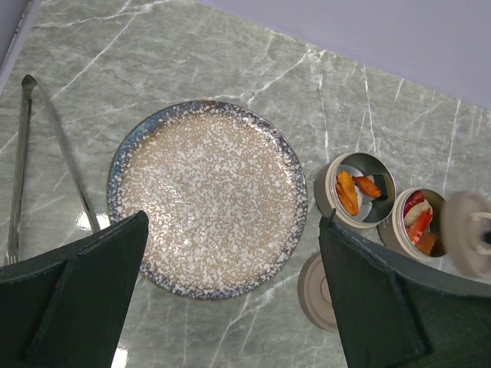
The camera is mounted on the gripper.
[request] Seen from the wrist camera, if a straight sideways move brings the gripper against the round tan lid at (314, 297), which side of the round tan lid, right or left, gets touched? Answer in JSON.
[reply] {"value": "left"}
[request] Holding the round tan lid still, which way must the gripper be shifted, left or right as the camera sees it, to end up at the round tan lid? Answer in JSON.
[reply] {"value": "right"}
